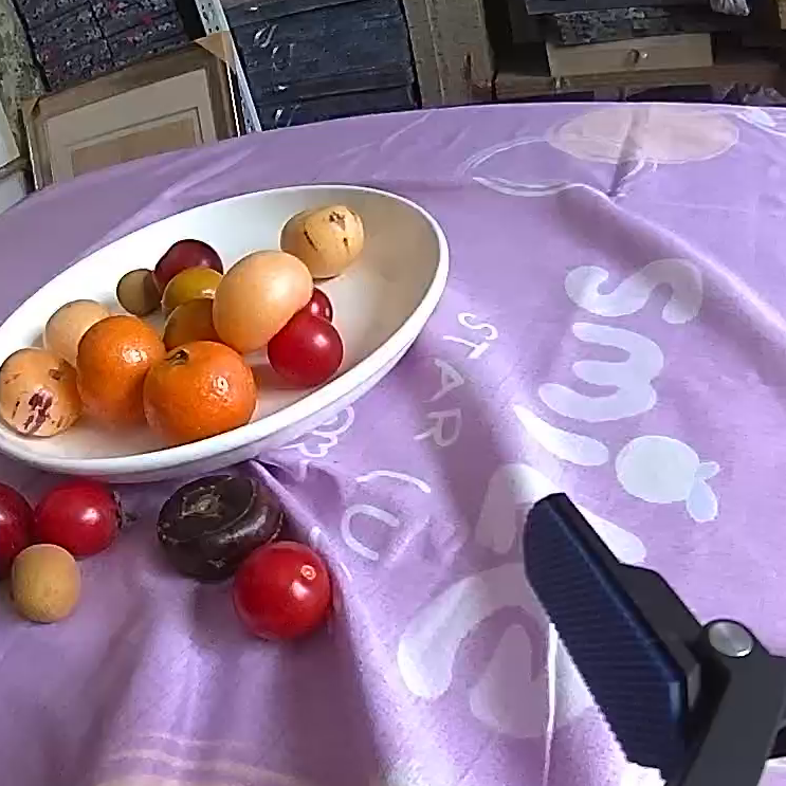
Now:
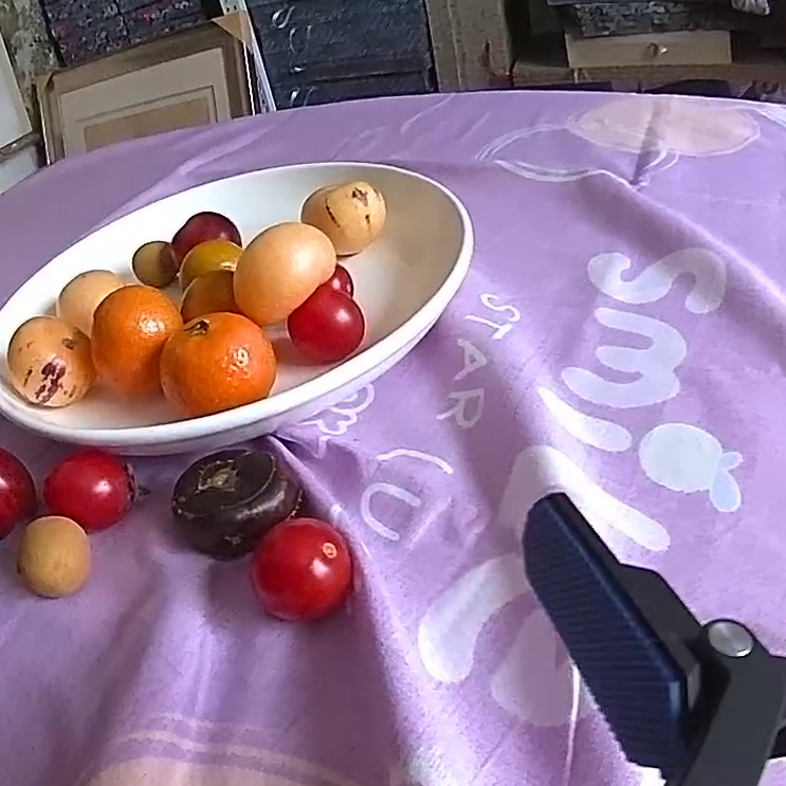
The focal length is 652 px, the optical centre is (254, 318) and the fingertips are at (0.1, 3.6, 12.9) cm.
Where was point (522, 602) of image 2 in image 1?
[501, 616]
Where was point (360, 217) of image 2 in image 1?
[337, 240]
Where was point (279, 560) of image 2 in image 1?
[259, 582]
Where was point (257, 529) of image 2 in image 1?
[239, 553]
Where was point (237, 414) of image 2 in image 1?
[218, 440]
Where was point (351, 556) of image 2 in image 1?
[330, 578]
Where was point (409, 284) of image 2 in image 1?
[389, 303]
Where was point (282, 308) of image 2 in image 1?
[261, 335]
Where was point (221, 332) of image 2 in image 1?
[201, 361]
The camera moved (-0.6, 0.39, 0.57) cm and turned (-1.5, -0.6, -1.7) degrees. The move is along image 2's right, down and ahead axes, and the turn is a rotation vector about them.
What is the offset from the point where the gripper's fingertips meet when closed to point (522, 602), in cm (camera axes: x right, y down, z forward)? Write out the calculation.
Same point in image 1: (501, 616)
Lens distortion: too large to triangulate
Depth by eye ≈ 16.3 cm
Right of the camera ≈ 7.7 cm
Down from the camera ≈ 8.2 cm
From the fingertips = (right, down, depth) − fingertips = (7.7, 8.2, 16.3) − (0.1, 3.6, 12.9) = (7.6, 4.6, 3.4) cm
Between the fingers? no
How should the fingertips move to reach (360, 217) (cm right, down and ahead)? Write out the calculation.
Same point in image 1: (337, 240)
Lens distortion: too large to triangulate
Depth by eye ≈ 33.2 cm
Right of the camera = (x − centre x) × depth / focal length = (360 − 254) × 33.2 / 652 = 5.4 cm
Down from the camera = (y − centre y) × depth / focal length = (217 − 318) × 33.2 / 652 = -5.1 cm
From the fingertips = (right, down, depth) − fingertips = (5.4, -5.1, 33.2) − (0.1, 3.6, 12.9) = (5.3, -8.7, 20.3) cm
Between the fingers? no
